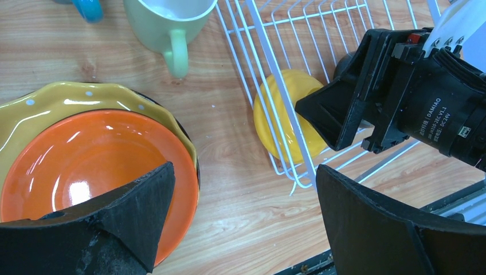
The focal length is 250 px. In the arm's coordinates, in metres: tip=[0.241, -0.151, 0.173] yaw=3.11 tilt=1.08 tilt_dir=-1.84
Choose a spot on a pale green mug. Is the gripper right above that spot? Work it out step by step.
Pale green mug: at (167, 21)
Where the gripper would land: (199, 170)
Error right in the picture: about -0.045 m
Error up in the picture: about 0.122 m
Picture right, in the arm's axes = (cos(yaw), sin(yaw)) = (cos(3.11), sin(3.11)) = (-1.000, 0.032)
Picture up, in the arm's axes = (-sin(yaw), cos(yaw)) = (-0.032, -1.000)
Move = error right * picture right + error up * picture up = -0.045 * (-1.000, 0.032) + 0.122 * (-0.032, -1.000) = (0.041, -0.123) m
Goal = tip + move = (0.241, -0.151) + (0.041, -0.123) = (0.282, -0.274) m
Length of the move = sqrt(0.041^2 + (-0.123)^2) = 0.130 m
Lined up (within 0.02 m)? 0.130 >= 0.02, so no
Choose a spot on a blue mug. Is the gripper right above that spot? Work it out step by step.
Blue mug: at (91, 12)
Where the gripper would land: (199, 170)
Error right in the picture: about -0.103 m
Error up in the picture: about 0.126 m
Picture right, in the arm's axes = (cos(yaw), sin(yaw)) = (cos(3.11), sin(3.11)) = (-1.000, 0.032)
Picture up, in the arm's axes = (-sin(yaw), cos(yaw)) = (-0.032, -1.000)
Move = error right * picture right + error up * picture up = -0.103 * (-1.000, 0.032) + 0.126 * (-0.032, -1.000) = (0.099, -0.129) m
Goal = tip + move = (0.241, -0.151) + (0.099, -0.129) = (0.340, -0.280) m
Length of the move = sqrt(0.099^2 + (-0.129)^2) = 0.163 m
Lined up (within 0.02 m)? 0.163 >= 0.02, so no
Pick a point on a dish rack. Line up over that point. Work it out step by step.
Dish rack: at (287, 34)
Where the gripper would land: (199, 170)
Error right in the picture: about 0.136 m
Error up in the picture: about 0.208 m
Picture right, in the arm's axes = (cos(yaw), sin(yaw)) = (cos(3.11), sin(3.11)) = (-1.000, 0.032)
Picture up, in the arm's axes = (-sin(yaw), cos(yaw)) = (-0.032, -1.000)
Move = error right * picture right + error up * picture up = 0.136 * (-1.000, 0.032) + 0.208 * (-0.032, -1.000) = (-0.143, -0.204) m
Goal = tip + move = (0.241, -0.151) + (-0.143, -0.204) = (0.098, -0.355) m
Length of the move = sqrt((-0.143)^2 + (-0.204)^2) = 0.249 m
Lined up already (within 0.02 m)? 0.249 >= 0.02, so no
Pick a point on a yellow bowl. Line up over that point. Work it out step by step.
Yellow bowl: at (302, 84)
Where the gripper would land: (199, 170)
Error right in the picture: about 0.118 m
Error up in the picture: about 0.105 m
Picture right, in the arm's axes = (cos(yaw), sin(yaw)) = (cos(3.11), sin(3.11)) = (-1.000, 0.032)
Picture up, in the arm's axes = (-sin(yaw), cos(yaw)) = (-0.032, -1.000)
Move = error right * picture right + error up * picture up = 0.118 * (-1.000, 0.032) + 0.105 * (-0.032, -1.000) = (-0.121, -0.101) m
Goal = tip + move = (0.241, -0.151) + (-0.121, -0.101) = (0.120, -0.252) m
Length of the move = sqrt((-0.121)^2 + (-0.101)^2) = 0.158 m
Lined up already (within 0.02 m)? 0.158 >= 0.02, so no
